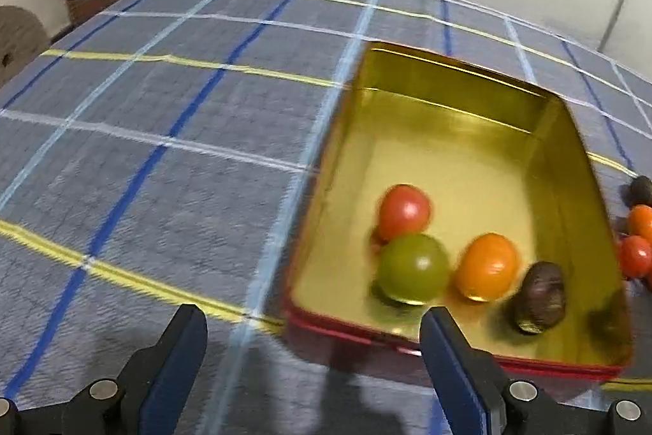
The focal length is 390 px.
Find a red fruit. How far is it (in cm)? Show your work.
Position in the image: (404, 210)
Opposite edges: (378, 213), (431, 213)
Size in pixels = 431 - 378 = 53 px
True size ≈ 3.0 cm
Distance = focal length × true size / size in pixels = 390 × 3.0 / 53 = 22.1 cm
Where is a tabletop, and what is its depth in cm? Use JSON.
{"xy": [183, 159], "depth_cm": 25.9}
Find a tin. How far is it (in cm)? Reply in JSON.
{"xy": [463, 83], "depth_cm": 29.5}
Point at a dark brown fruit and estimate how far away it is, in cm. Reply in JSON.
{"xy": [540, 296], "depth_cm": 17.7}
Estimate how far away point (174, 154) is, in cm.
26.2
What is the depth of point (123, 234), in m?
0.217
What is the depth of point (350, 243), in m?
0.225
